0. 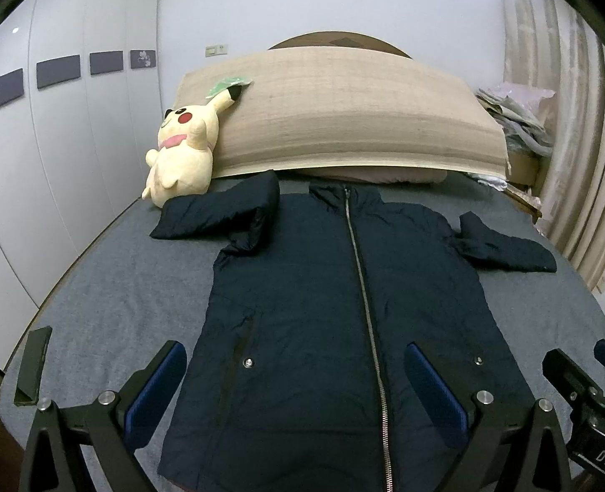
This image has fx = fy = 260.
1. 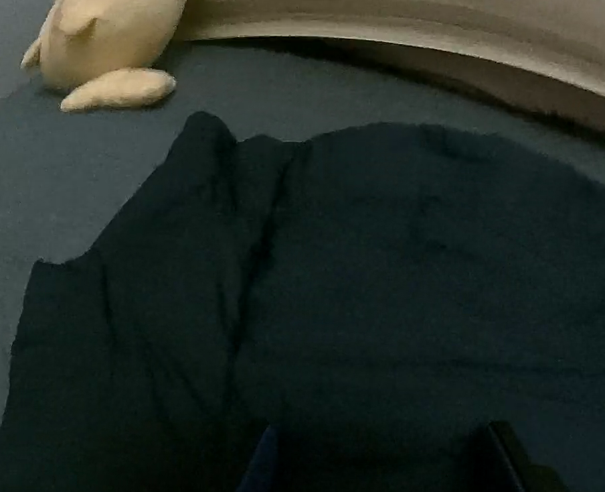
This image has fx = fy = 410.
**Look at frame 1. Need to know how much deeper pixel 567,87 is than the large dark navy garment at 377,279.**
33.7 cm

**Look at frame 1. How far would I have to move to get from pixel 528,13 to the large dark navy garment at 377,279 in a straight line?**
49.4 cm

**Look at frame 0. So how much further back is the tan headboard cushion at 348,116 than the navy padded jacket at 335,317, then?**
28.5 cm

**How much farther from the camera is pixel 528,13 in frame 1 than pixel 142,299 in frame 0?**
6.6 cm

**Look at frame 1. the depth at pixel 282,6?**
49.5 cm

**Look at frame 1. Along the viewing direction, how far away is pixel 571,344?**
13.5 cm

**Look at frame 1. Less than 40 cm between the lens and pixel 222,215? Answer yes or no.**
yes

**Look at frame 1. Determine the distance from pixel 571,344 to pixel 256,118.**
30.1 cm

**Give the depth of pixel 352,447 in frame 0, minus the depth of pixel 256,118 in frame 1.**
-15.9 cm

